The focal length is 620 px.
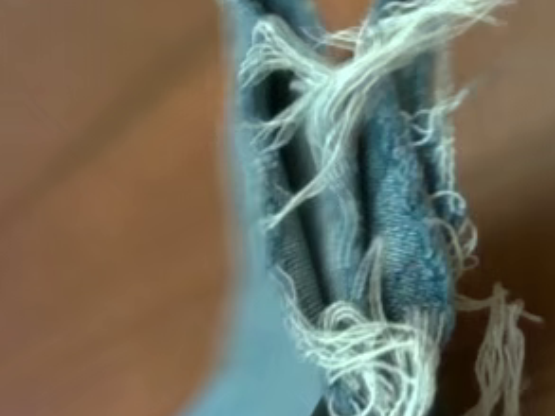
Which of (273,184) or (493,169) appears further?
(493,169)

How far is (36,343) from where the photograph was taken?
0.59 m

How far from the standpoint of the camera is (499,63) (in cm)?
29.5

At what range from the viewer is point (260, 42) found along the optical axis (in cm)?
10.8

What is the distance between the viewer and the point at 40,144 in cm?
56.1

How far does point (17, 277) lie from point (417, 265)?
59.0 centimetres

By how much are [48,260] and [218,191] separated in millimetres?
228

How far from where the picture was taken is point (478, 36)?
303mm

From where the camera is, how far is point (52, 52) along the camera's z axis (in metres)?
0.45

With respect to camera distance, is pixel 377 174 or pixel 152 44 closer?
pixel 377 174

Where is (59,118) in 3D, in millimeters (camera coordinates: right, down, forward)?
(-172, -73, 528)

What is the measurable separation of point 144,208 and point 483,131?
0.28 metres

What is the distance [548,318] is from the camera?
270 mm

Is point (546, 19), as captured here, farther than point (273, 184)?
Yes

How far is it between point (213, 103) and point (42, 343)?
0.28 meters

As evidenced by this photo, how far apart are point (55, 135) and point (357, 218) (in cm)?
49.7

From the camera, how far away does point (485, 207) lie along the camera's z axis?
0.969 feet

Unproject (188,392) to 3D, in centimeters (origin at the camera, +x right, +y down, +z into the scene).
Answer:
(-5.8, 12.6, 44.1)

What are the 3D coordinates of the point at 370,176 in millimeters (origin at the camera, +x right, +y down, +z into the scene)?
(15, -5, 99)

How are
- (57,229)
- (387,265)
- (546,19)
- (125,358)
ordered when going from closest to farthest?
(387,265) < (546,19) < (125,358) < (57,229)

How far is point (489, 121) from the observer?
296 mm

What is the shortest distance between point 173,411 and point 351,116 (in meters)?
0.39

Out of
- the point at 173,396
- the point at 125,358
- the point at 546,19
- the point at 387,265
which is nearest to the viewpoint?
the point at 387,265
